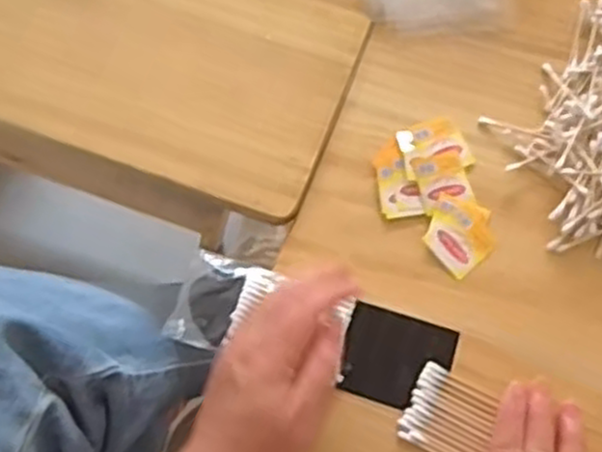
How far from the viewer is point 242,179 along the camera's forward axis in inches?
21.69

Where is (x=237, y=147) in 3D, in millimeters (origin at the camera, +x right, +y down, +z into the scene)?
(-47, -59, 563)

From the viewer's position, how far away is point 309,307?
0.437 m

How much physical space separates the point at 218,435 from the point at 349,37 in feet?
1.085

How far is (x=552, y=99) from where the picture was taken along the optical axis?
0.577 m

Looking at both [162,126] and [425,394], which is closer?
[425,394]

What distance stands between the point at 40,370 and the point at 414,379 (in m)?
0.232

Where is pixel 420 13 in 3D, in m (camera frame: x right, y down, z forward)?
(0.097, -0.173, 0.598)

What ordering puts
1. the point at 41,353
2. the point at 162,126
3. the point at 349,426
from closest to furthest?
the point at 41,353 < the point at 349,426 < the point at 162,126

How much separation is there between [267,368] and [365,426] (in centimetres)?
10.9

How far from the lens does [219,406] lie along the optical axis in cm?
42.3

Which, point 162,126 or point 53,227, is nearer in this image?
point 162,126

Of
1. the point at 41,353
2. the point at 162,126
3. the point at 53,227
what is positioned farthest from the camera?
the point at 53,227

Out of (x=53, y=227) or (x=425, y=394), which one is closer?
(x=425, y=394)

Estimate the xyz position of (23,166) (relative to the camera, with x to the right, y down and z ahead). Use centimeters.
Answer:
(-39.5, -8.6, 107.1)

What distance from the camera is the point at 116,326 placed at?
506 millimetres

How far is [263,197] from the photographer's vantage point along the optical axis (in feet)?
1.784

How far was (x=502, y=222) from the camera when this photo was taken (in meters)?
0.545

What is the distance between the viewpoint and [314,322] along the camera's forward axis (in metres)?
0.438

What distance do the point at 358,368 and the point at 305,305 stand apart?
0.291 feet

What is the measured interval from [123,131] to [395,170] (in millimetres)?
208

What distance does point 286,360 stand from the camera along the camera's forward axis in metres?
0.422

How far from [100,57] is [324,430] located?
32.5 cm
